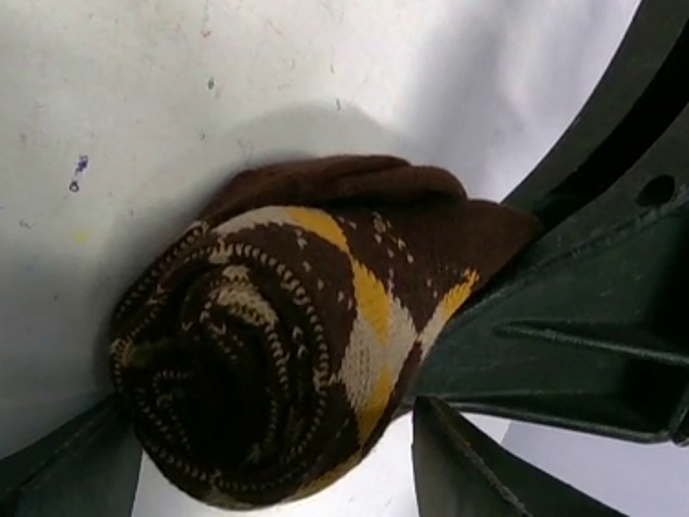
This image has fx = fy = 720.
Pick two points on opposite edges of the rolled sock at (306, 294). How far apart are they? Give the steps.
Physical size ≈ 7.9 cm
Endpoints: (166, 480), (407, 162)
Size in pixels = √((407 - 166)² + (480 - 162)²) = 399 px
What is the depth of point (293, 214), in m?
0.120
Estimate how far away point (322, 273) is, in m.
0.111
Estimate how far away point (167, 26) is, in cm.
12.2
